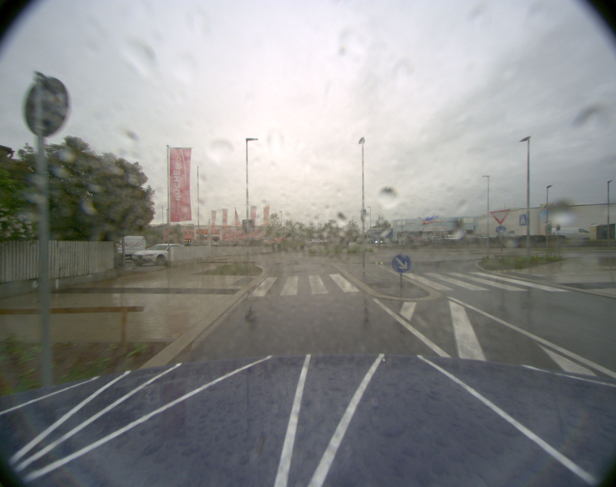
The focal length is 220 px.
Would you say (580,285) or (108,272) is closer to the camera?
(580,285)

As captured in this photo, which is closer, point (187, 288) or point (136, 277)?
point (187, 288)

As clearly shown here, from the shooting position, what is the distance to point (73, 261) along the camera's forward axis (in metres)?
7.79

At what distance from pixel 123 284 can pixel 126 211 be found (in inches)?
116

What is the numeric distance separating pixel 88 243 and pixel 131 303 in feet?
15.5

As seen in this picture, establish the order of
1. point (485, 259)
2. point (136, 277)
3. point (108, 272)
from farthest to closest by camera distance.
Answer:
point (485, 259), point (136, 277), point (108, 272)

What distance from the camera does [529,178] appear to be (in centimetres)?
1414

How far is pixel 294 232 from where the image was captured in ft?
257

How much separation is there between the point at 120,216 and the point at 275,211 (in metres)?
60.2

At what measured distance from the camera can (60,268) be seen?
7.41 meters

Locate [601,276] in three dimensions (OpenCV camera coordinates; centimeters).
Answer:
(1076, 113, 797)

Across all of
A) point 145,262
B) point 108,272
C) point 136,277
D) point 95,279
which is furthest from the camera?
point 145,262

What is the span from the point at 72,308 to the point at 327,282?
7665 mm

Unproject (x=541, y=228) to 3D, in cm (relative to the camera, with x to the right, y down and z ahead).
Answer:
(4471, -338, 4166)

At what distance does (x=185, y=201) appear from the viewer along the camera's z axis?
14587 millimetres

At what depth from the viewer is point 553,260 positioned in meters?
13.8

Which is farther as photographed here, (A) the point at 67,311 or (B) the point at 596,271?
(B) the point at 596,271

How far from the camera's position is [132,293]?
7.33 meters

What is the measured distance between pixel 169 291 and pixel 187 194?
9054mm

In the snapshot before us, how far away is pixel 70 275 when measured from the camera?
25.4 feet

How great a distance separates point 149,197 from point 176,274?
15.0 feet

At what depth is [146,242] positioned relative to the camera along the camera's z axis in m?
21.4

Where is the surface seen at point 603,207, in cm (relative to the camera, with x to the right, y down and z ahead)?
(5304, -681, 3896)
